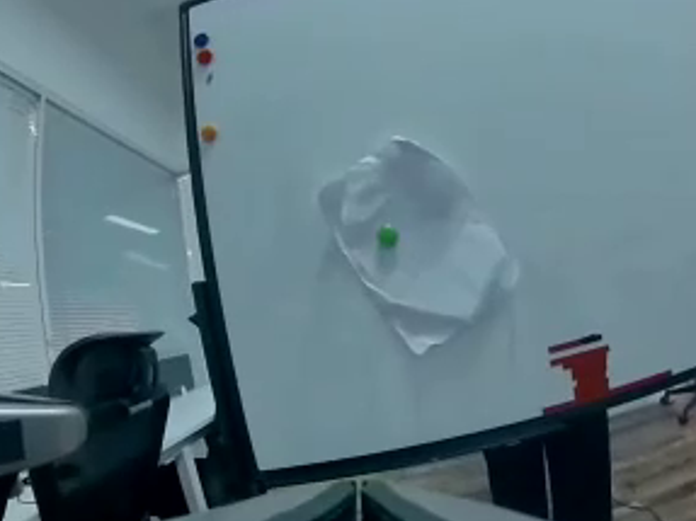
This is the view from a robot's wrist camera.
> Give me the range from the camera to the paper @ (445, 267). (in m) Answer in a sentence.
The distance between the lens and the paper @ (445, 267) is 0.520 m.
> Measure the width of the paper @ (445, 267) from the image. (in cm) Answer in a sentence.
The paper @ (445, 267) is roughly 20.0 cm across.
